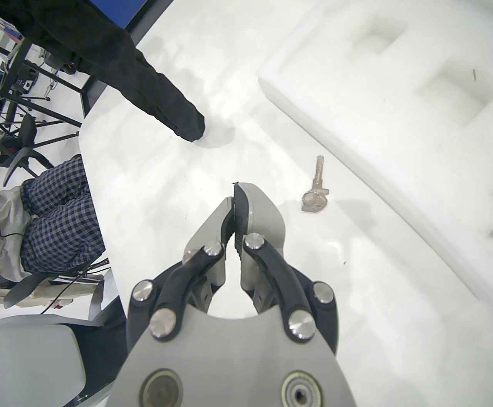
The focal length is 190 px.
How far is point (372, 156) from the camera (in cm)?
15.0
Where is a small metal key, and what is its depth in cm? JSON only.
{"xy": [314, 199], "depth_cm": 20.0}
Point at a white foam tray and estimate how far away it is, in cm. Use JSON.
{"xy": [391, 84], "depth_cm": 15.3}
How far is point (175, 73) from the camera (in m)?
0.34
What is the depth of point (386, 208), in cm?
17.0
